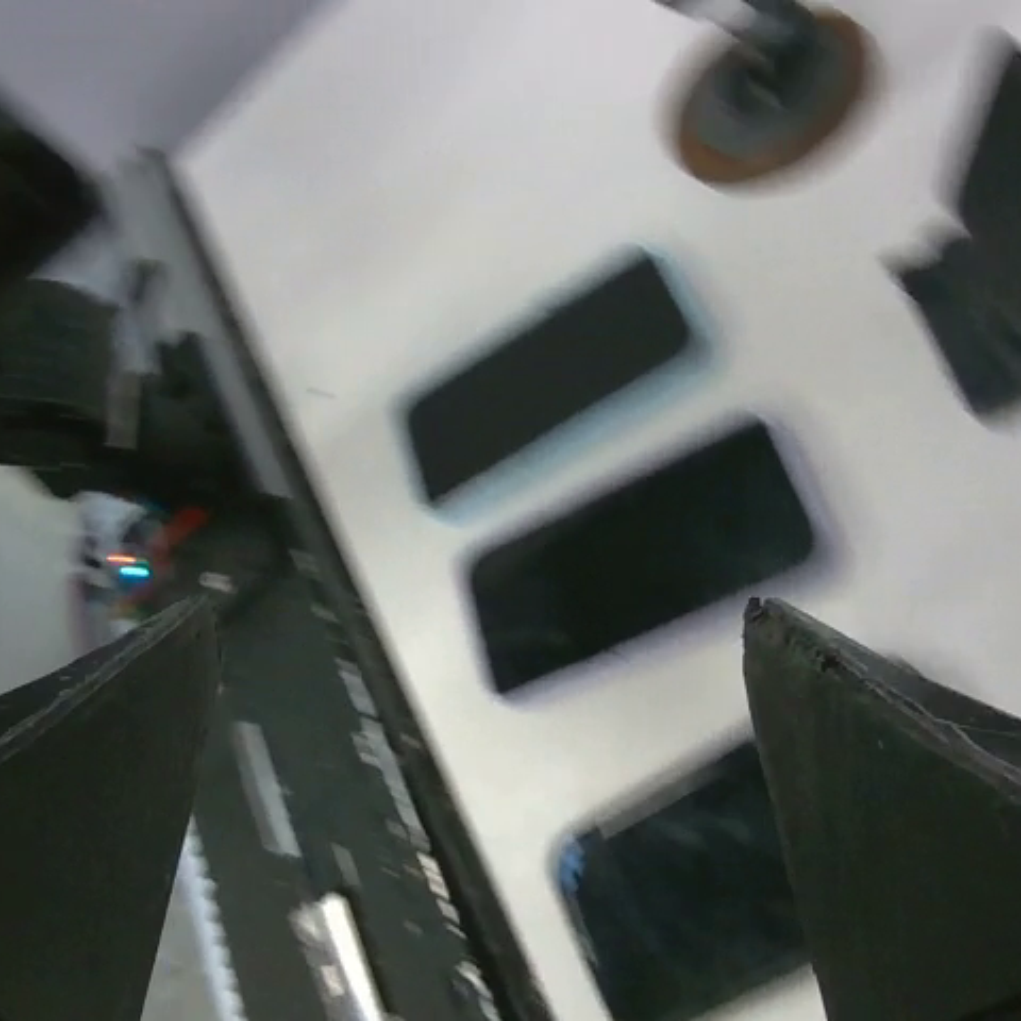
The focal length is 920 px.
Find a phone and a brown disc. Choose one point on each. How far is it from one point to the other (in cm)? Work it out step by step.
Phone: pixel (615, 330), depth ≈ 40.7 cm
Brown disc: pixel (722, 169), depth ≈ 41.3 cm
Gap across the image ≈ 8.9 cm
Depth gap = 41.3 - 40.7 = 0.6 cm
Total distance = sqrt(gap across the image^2 + depth gap^2) = sqrt(8.9^2 + 0.6^2) = 8.9 cm
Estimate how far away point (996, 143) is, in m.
0.27
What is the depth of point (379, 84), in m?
0.57
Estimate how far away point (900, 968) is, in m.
0.09
